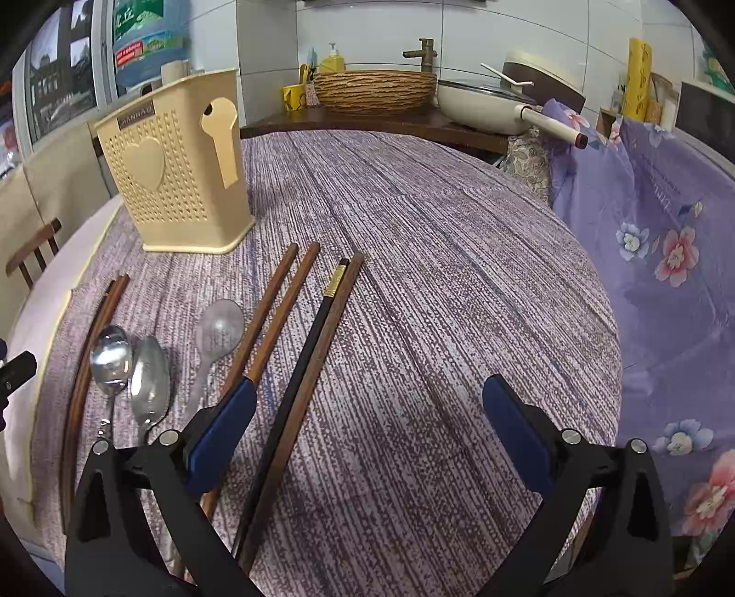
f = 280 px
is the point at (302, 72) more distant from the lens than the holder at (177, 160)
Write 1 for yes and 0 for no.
1

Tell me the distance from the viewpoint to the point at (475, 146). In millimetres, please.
Roughly 602 mm from the viewpoint.

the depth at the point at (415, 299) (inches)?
It's 7.4 in away.

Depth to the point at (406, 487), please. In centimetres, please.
Looks like 10.6 cm.

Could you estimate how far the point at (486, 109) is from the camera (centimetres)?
The point at (486, 109) sits about 52.3 cm away.

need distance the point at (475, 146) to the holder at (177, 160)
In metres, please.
About 0.665 m, straight-line.

